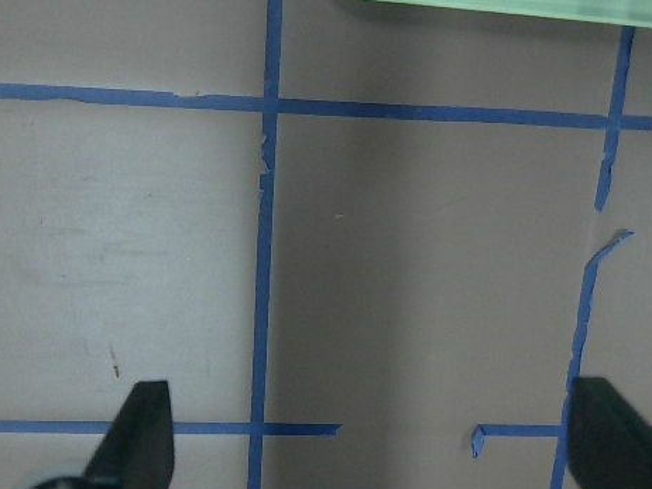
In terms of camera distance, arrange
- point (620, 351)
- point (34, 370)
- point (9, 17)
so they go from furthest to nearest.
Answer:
point (620, 351) → point (34, 370) → point (9, 17)

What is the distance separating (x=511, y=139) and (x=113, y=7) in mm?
275

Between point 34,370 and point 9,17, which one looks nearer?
point 9,17

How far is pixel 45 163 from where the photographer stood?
431 millimetres

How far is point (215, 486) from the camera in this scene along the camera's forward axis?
50.6 centimetres

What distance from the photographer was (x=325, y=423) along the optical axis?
1.639 feet

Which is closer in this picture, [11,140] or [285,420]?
[11,140]

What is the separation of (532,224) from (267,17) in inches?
9.13

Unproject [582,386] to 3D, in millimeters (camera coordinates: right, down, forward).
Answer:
(53, 29, 138)

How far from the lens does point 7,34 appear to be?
41.0 centimetres

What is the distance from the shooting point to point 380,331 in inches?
19.05

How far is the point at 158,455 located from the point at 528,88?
0.386m

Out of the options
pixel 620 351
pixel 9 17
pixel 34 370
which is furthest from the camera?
pixel 620 351

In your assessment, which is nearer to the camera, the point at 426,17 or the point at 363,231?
the point at 426,17

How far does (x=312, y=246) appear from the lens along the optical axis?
0.462 metres

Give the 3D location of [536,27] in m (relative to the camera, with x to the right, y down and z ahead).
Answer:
(0.140, -0.144, 0.436)

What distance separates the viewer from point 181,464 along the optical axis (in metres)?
0.498

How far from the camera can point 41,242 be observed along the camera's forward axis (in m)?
0.444

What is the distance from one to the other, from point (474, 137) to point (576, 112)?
0.237 ft

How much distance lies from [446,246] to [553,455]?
197 millimetres

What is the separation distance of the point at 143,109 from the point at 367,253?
0.180 meters

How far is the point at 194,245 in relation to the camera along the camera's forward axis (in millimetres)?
454

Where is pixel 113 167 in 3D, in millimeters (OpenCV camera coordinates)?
(-141, -51, 436)
